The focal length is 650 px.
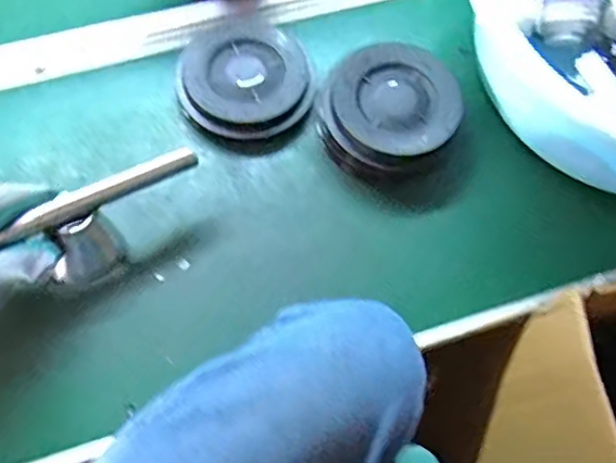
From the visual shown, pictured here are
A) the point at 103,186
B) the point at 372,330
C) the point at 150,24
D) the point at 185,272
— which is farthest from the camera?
the point at 150,24

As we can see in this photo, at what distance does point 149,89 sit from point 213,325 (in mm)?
217

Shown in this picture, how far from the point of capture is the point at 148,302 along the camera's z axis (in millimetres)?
519

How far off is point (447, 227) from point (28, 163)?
1.191ft

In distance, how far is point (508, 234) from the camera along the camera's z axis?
0.574 metres

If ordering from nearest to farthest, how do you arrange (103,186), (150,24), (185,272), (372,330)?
(372,330) < (103,186) < (185,272) < (150,24)

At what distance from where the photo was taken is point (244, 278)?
1.775 ft

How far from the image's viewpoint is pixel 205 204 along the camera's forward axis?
0.548 m

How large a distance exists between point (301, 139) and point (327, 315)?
226 mm

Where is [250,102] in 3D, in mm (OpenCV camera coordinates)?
(-51, -113, 573)

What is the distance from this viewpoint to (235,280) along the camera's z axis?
0.538 meters

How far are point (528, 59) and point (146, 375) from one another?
407mm

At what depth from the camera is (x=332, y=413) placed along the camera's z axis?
36.5 centimetres

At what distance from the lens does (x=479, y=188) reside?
1.901 feet

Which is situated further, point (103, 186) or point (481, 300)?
point (481, 300)

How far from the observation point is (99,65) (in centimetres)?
60.1

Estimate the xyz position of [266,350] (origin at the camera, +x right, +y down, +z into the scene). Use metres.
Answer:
(-0.025, 0.071, 0.390)

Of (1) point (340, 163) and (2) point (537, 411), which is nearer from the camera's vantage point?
(2) point (537, 411)

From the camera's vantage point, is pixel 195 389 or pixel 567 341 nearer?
pixel 195 389

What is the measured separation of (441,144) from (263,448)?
0.301 meters

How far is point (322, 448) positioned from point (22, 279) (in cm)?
23.4

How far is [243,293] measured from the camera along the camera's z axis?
0.539 m

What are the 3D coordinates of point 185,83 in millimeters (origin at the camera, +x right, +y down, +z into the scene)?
(-108, -130, 572)
